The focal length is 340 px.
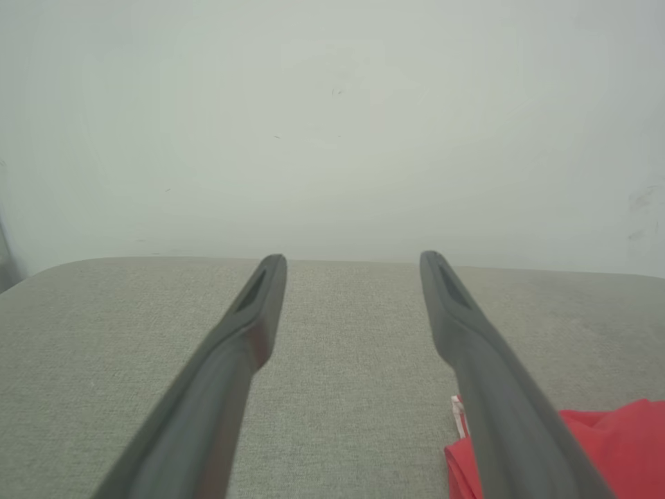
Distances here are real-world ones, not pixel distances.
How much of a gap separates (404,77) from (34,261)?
849 mm

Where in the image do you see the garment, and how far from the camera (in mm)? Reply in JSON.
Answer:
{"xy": [648, 450], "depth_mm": 201}

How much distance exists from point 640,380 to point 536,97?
0.539 meters

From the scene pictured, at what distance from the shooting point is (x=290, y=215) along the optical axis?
71.4 centimetres

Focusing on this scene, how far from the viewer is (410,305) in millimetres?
414

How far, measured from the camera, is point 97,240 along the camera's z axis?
2.426 feet

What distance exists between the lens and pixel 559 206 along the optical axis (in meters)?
0.713

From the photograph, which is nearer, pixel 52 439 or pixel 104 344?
pixel 52 439

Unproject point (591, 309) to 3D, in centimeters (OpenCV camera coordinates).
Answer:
(35.5, 8.3, 43.0)

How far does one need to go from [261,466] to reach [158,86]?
0.628m

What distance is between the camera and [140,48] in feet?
1.918

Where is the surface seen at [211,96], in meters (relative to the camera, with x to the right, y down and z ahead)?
(-0.215, -0.274, 0.619)

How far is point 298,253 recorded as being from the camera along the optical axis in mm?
748

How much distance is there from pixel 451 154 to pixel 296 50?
35.0 centimetres

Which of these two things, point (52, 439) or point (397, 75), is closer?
point (52, 439)

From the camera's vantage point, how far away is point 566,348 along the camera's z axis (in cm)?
35.1

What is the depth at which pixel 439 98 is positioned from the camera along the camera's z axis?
61.7 cm

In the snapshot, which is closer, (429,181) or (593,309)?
(593,309)
